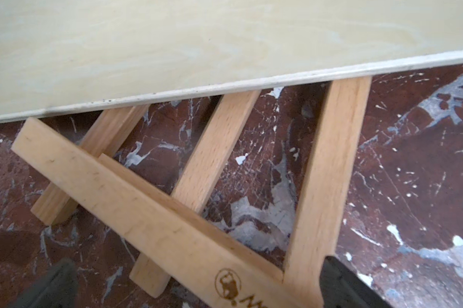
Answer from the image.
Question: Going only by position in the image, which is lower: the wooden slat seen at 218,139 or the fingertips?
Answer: The fingertips.

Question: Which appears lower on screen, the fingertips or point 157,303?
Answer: Point 157,303.

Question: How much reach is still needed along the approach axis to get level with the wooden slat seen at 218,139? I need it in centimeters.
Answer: Approx. 7 centimeters.

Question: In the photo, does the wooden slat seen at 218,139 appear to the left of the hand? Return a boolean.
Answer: False

